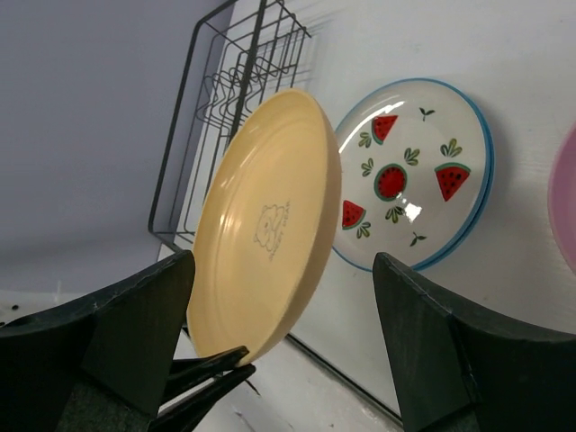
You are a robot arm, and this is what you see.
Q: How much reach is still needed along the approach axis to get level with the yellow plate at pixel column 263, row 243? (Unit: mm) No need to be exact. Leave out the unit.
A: 72
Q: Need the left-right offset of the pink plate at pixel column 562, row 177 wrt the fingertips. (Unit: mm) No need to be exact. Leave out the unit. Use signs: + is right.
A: +201
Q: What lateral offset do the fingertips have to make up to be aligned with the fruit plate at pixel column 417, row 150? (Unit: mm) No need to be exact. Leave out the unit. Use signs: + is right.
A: +130
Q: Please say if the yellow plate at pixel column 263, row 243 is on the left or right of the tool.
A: left
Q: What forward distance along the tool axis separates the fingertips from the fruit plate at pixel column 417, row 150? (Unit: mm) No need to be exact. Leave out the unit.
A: 204
